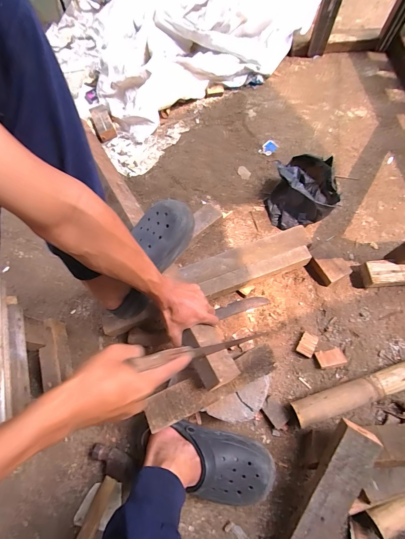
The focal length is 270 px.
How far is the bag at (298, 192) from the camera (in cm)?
73.1
